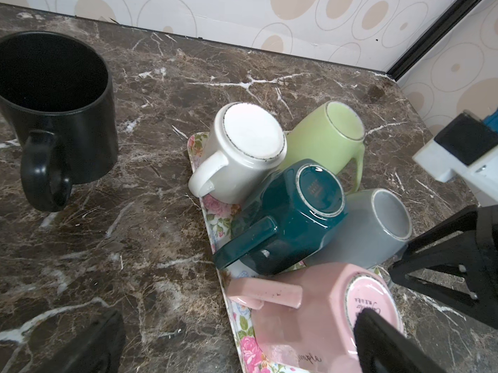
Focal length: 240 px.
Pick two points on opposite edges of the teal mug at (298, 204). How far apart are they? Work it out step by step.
Real size ~ 12.3 cm
Opposite edges: (254, 270), (323, 167)
Apparent size = sqrt((323 - 254)**2 + (270 - 167)**2) = 124 px
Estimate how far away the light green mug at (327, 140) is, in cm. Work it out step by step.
Real size ~ 8.6 cm
Opposite edges: (292, 130), (363, 152)
Apparent size = sqrt((363 - 292)**2 + (152 - 130)**2) = 74 px
Depth = focal length * real size / apparent size = 240 * 8.6 / 74 = 27.9 cm
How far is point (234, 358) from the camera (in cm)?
22.1
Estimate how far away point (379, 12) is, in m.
0.525
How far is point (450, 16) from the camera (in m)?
0.568
